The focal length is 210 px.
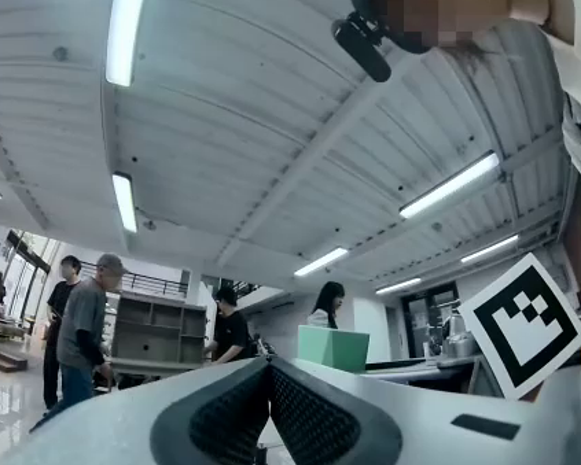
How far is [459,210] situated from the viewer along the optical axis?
2989 mm

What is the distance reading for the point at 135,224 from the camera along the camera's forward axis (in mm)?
2415

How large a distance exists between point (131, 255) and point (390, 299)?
6841 mm

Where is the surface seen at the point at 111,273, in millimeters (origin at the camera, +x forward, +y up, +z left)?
(1153, -267, 1274)

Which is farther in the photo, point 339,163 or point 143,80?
point 339,163

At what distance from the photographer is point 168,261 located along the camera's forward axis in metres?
3.97

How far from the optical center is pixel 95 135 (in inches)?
63.46

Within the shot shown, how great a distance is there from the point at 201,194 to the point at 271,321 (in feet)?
15.57

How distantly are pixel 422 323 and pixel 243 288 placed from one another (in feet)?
17.95

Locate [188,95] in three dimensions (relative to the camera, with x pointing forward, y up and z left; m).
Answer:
(1.544, 1.232, 0.849)

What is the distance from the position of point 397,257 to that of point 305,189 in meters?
2.96

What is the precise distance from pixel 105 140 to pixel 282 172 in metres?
1.88

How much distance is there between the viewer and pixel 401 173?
2421 millimetres

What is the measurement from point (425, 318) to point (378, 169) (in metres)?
5.25

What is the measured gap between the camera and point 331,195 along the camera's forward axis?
9.050 ft

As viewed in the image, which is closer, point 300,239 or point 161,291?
point 300,239

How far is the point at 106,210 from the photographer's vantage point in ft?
8.62

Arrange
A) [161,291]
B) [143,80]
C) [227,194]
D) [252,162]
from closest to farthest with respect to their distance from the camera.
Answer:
[143,80]
[252,162]
[227,194]
[161,291]

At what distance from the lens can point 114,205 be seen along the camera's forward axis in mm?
2562

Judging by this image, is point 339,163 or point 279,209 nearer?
point 339,163

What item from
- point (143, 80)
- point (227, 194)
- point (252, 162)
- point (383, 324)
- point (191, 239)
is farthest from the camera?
point (383, 324)

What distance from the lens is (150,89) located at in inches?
55.92

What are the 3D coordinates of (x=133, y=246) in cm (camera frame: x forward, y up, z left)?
(365.4, -21.8, 327.9)
